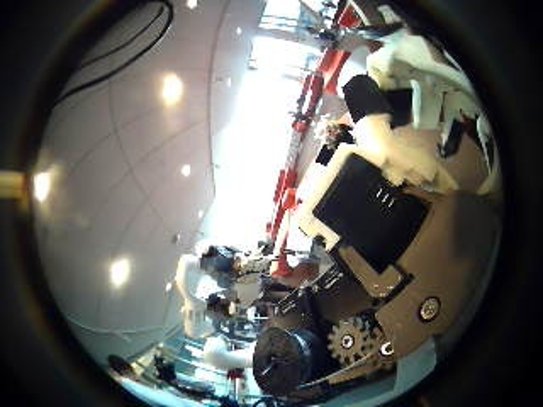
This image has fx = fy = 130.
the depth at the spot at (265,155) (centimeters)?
about 476.3 cm
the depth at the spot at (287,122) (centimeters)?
about 466.6 cm
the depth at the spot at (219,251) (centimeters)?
about 32.7 cm
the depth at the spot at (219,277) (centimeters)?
about 27.4 cm
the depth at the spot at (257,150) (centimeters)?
about 467.9 cm
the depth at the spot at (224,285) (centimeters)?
about 26.3 cm
